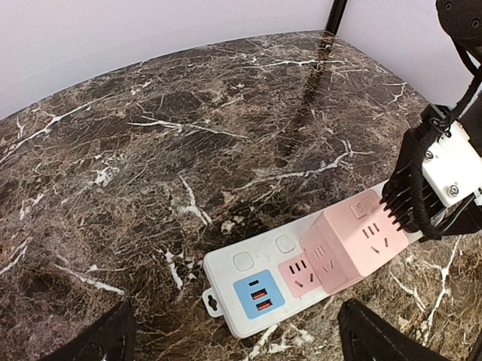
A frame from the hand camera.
Query: How big is the sideways gap from the hand to the white power strip located at (250, 292), and which way (meters)? Tell me briefly.
Result: Roughly 0.010 m to the right for the white power strip located at (250, 292).
Query: Along the approach axis only, how far from the fingertips to the white power strip located at (250, 292) (meters)? Tell me briefly.
Result: About 0.080 m, forward only.
